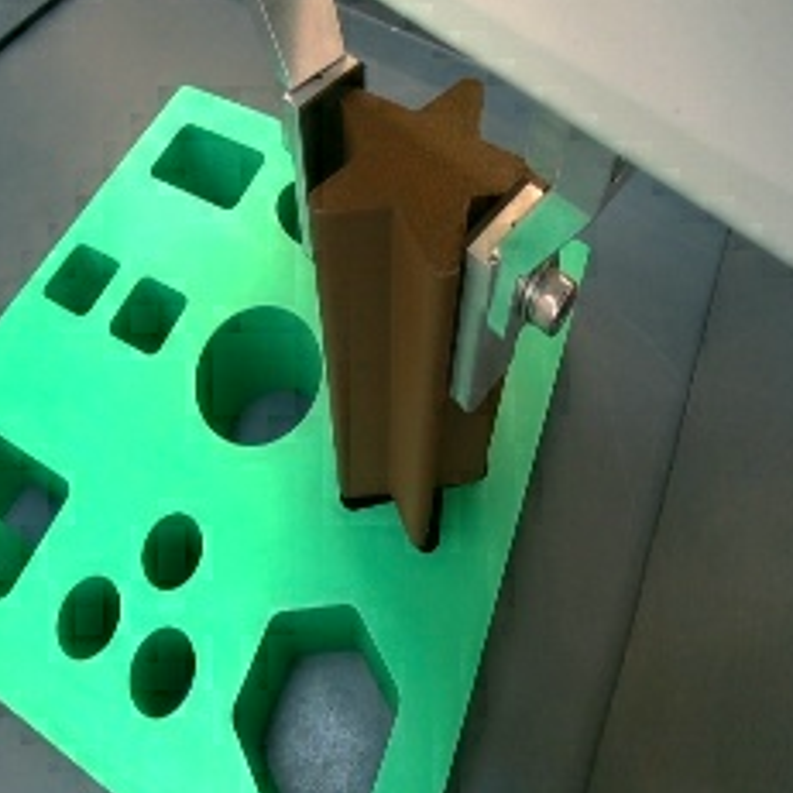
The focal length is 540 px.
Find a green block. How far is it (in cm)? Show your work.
Position in the image: (173, 568)
Endpoints: (3, 314), (476, 673)
Apparent size = √((476 − 3)² + (673 − 314)²) = 594 px
True size ≈ 22.9 cm
Depth = focal length × true size ÷ apparent size = 540 × 22.9 ÷ 594 = 20.8 cm
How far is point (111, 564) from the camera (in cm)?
19.0
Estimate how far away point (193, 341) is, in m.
0.229
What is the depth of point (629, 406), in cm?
27.0
